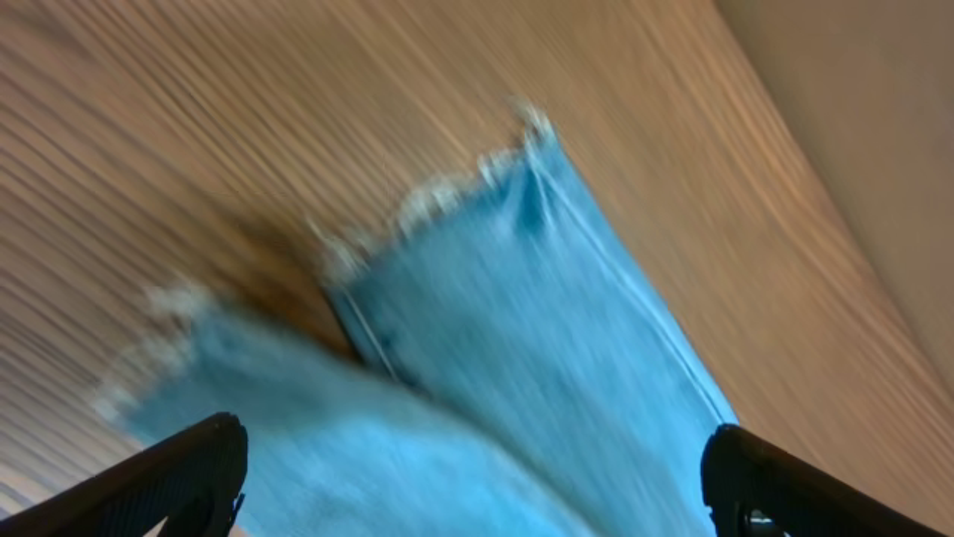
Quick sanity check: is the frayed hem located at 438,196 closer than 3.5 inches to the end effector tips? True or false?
false

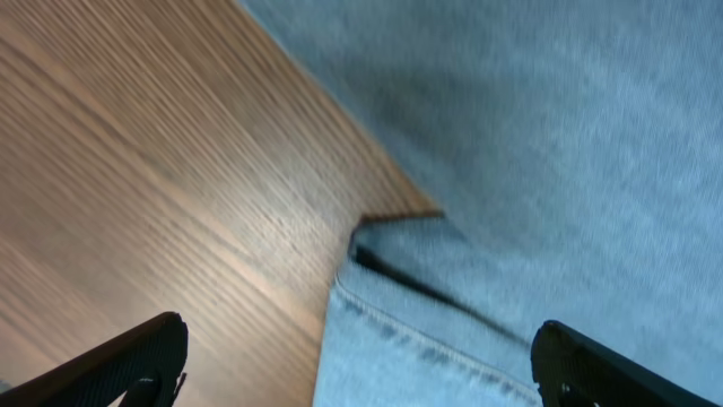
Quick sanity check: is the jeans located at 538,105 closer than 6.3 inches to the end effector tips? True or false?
true

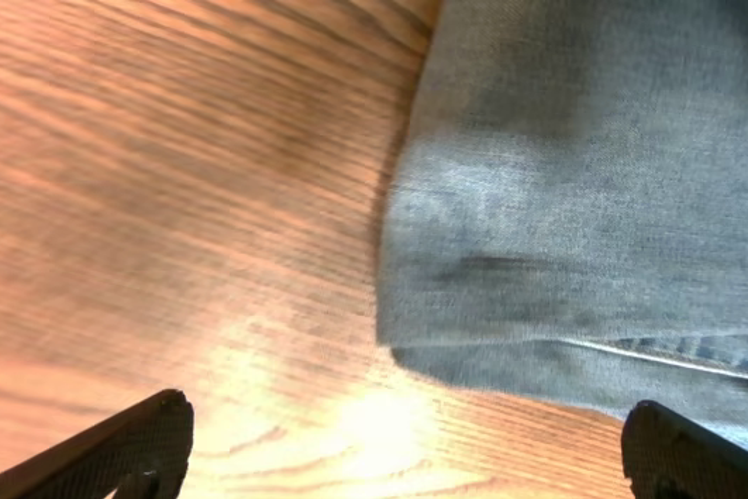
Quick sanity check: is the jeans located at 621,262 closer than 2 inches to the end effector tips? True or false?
false

